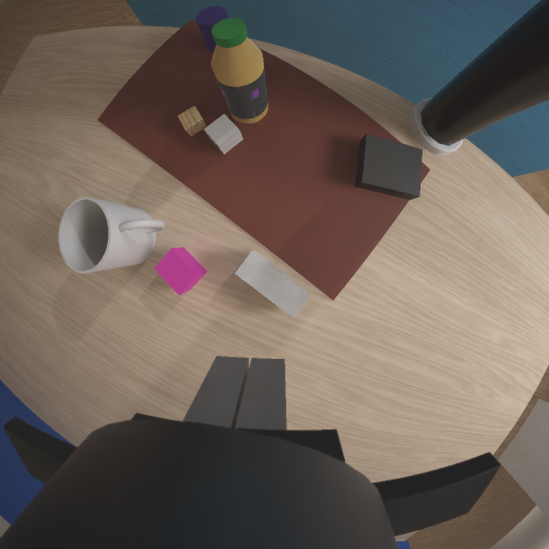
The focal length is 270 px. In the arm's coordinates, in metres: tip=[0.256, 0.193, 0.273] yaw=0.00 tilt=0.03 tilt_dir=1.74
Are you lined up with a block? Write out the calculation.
Block: at (273, 283)
Where the gripper would land: (271, 288)
Error right in the picture ≈ 0.001 m
Error up in the picture ≈ 0.005 m
Picture right, in the arm's axes = (cos(yaw), sin(yaw)) = (cos(0.00), sin(0.00)) = (1.000, 0.000)
Picture up, in the arm's axes = (-sin(yaw), cos(yaw)) = (0.000, 1.000)
Move = error right × picture right + error up × picture up = 0.001 × (1.000, 0.000) + 0.005 × (0.000, 1.000) = (0.001, 0.005) m
Goal = tip + move = (0.256, 0.193) + (0.001, 0.005) = (0.257, 0.198) m
Length of the move = √(0.001² + 0.005²) = 0.005 m
Lined up (within 0.02 m)? 0.005 < 0.02, so yes
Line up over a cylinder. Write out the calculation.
Cylinder: at (207, 23)
Where the gripper would land: (271, 288)
Error right in the picture ≈ -0.094 m
Error up in the picture ≈ 0.361 m
Picture right, in the arm's axes = (cos(yaw), sin(yaw)) = (cos(0.00), sin(0.00)) = (1.000, 0.000)
Picture up, in the arm's axes = (-sin(yaw), cos(yaw)) = (0.000, 1.000)
Move = error right × picture right + error up × picture up = -0.094 × (1.000, 0.000) + 0.361 × (0.000, 1.000) = (-0.094, 0.361) m
Goal = tip + move = (0.256, 0.193) + (-0.094, 0.361) = (0.162, 0.554) m
Length of the move = √((-0.094)² + 0.361²) = 0.373 m
Lined up already (within 0.02 m)? 0.373 ≥ 0.02, so no
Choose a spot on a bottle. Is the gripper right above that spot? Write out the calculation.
Bottle: at (239, 71)
Where the gripper would land: (271, 288)
Error right in the picture ≈ -0.033 m
Error up in the picture ≈ 0.222 m
Picture right, in the arm's axes = (cos(yaw), sin(yaw)) = (cos(0.00), sin(0.00)) = (1.000, 0.000)
Picture up, in the arm's axes = (-sin(yaw), cos(yaw)) = (0.000, 1.000)
Move = error right × picture right + error up × picture up = -0.033 × (1.000, 0.000) + 0.222 × (0.000, 1.000) = (-0.033, 0.222) m
Goal = tip + move = (0.256, 0.193) + (-0.033, 0.222) = (0.223, 0.415) m
Length of the move = √((-0.033)² + 0.222²) = 0.224 m
Lined up (within 0.02 m)? 0.224 ≥ 0.02, so no
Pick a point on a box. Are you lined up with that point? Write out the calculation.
Box: at (389, 167)
Where the gripper would land: (271, 288)
Error right in the picture ≈ 0.144 m
Error up in the picture ≈ 0.154 m
Picture right, in the arm's axes = (cos(yaw), sin(yaw)) = (cos(0.00), sin(0.00)) = (1.000, 0.000)
Picture up, in the arm's axes = (-sin(yaw), cos(yaw)) = (0.000, 1.000)
Move = error right × picture right + error up × picture up = 0.144 × (1.000, 0.000) + 0.154 × (0.000, 1.000) = (0.144, 0.154) m
Goal = tip + move = (0.256, 0.193) + (0.144, 0.154) = (0.400, 0.347) m
Length of the move = √(0.144² + 0.154²) = 0.211 m
Lined up (within 0.02 m)? 0.211 ≥ 0.02, so no
